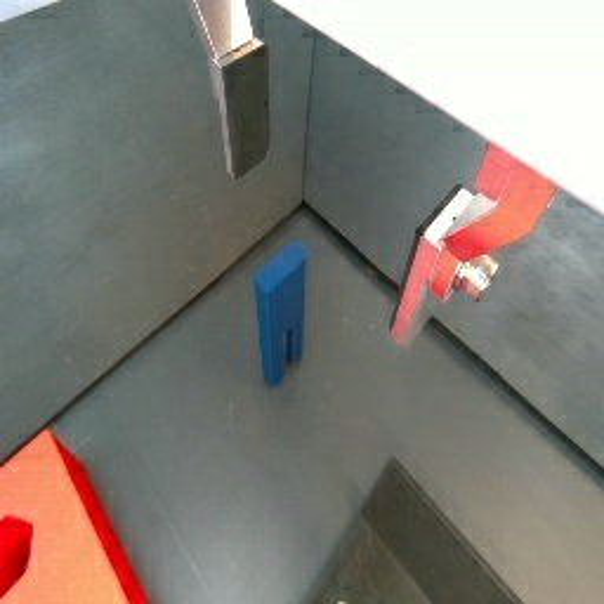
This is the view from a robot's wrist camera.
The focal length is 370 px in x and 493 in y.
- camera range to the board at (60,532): 22 cm.
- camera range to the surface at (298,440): 29 cm.
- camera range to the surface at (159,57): 33 cm.
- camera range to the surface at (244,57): 11 cm.
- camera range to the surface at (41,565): 21 cm.
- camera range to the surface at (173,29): 33 cm.
